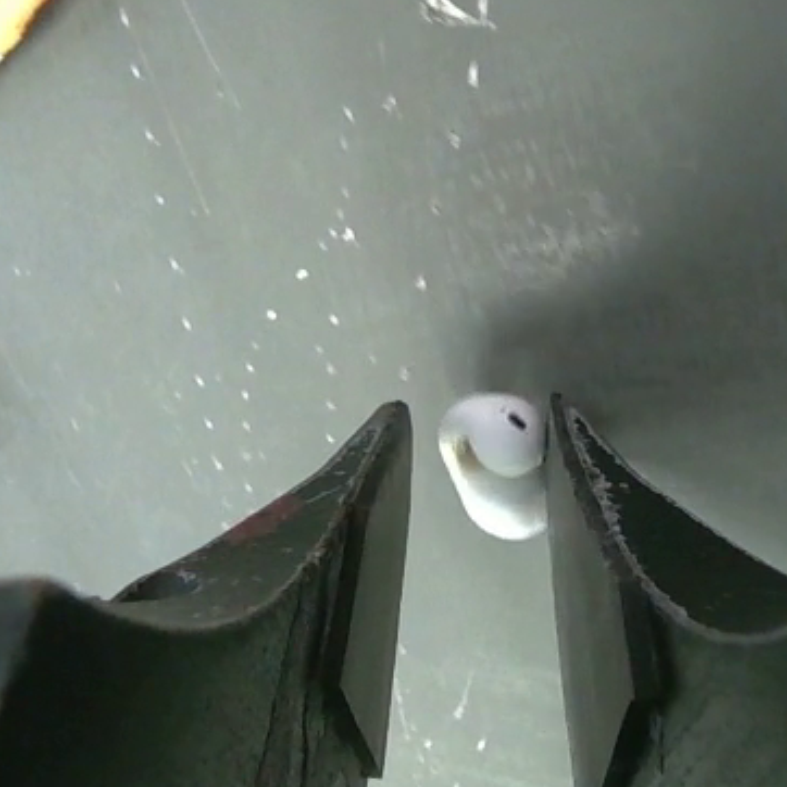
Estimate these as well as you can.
range to the white earbud at (490, 431) from gripper tips (mm) = 3
